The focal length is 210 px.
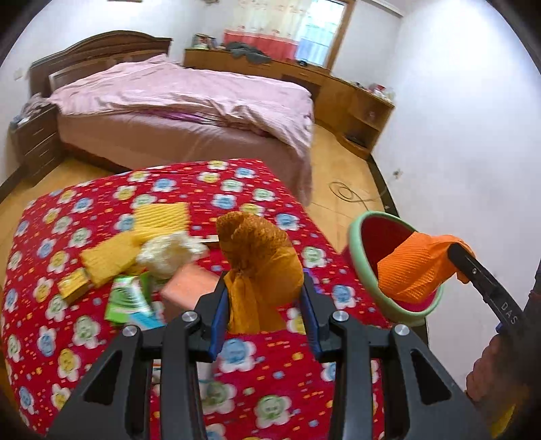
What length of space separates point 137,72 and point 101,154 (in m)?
1.110

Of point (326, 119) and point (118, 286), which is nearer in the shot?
point (118, 286)

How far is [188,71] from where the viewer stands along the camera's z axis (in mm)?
1681

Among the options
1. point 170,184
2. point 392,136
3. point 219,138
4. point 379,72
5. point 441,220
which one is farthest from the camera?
point 379,72

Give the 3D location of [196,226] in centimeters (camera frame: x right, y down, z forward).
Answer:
(-10.3, 0.4, 28.7)

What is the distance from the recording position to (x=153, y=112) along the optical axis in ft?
2.659

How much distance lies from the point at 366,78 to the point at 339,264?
3.453 meters

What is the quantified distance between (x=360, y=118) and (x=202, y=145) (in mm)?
2186

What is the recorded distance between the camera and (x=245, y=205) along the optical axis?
34.2 centimetres

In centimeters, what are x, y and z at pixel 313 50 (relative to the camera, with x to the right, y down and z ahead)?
(74.1, -284.7, 248.3)

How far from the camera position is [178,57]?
7.435 feet

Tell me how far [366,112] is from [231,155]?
7.396 ft

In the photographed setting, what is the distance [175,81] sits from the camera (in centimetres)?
122.0

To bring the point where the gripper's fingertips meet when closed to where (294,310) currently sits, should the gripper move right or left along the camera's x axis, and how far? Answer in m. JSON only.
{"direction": "right", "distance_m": 0.032}

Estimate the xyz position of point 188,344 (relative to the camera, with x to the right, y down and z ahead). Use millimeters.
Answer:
(-28, 43, 61)

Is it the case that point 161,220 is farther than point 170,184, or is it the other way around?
point 170,184

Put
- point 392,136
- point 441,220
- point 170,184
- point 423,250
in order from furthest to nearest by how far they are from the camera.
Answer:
point 392,136 → point 441,220 → point 170,184 → point 423,250

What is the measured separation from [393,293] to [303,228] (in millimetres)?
179

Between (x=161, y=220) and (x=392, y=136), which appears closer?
(x=161, y=220)

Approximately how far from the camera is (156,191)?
315 millimetres

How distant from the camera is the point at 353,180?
5.936ft

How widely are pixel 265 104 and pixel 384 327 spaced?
3.001 ft

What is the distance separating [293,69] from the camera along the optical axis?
2.390 m

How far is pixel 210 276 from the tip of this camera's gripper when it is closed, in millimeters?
86

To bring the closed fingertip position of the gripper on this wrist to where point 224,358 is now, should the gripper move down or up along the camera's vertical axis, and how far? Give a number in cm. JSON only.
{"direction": "down", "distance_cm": 10.2}

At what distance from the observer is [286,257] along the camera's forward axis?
0.322 feet

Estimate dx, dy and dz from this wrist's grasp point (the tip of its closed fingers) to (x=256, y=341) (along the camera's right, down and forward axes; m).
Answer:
(-0.013, 0.091, 0.068)
